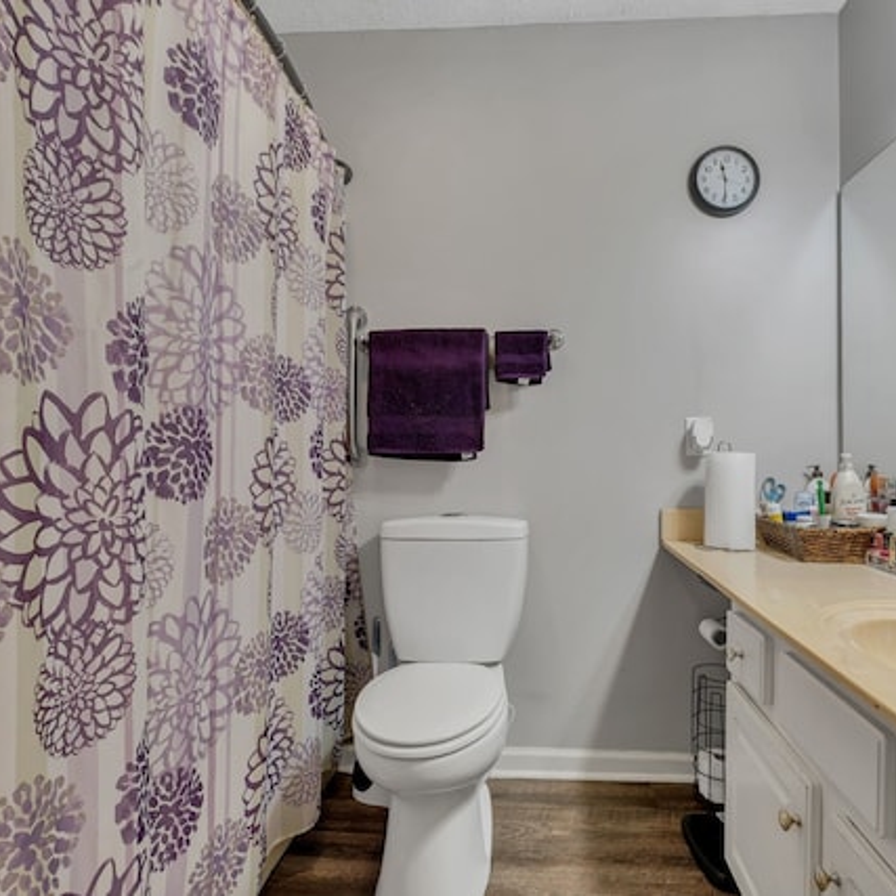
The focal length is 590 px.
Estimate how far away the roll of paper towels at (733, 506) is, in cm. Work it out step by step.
Edge pixels: (729, 450), (729, 551)
True span ≈ 28.7 cm
Apparent span = 551 − 450 = 101 px
Distance from the camera = focal length × true span ÷ apparent span = 590 × 28.7 ÷ 101 = 167.7 cm
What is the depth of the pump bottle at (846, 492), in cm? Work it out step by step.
Edge pixels: (847, 452), (847, 524)
True span ≈ 19.3 cm
Apparent span = 524 − 452 = 72 px
Distance from the camera = focal length × true span ÷ apparent span = 590 × 19.3 ÷ 72 = 158.2 cm
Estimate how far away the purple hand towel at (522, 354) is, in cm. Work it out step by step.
Edge pixels: (492, 357), (551, 357)
True span ≈ 18.1 cm
Apparent span = 551 − 492 = 59 px
Distance from the camera = focal length × true span ÷ apparent span = 590 × 18.1 ÷ 59 = 181.0 cm
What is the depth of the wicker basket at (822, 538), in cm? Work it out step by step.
Edge pixels: (757, 536), (870, 548)
True span ≈ 29.3 cm
Apparent span = √((870 − 757)² + (548 − 536)²) = 114 px
Distance from the camera = focal length × true span ÷ apparent span = 590 × 29.3 ÷ 114 = 151.6 cm
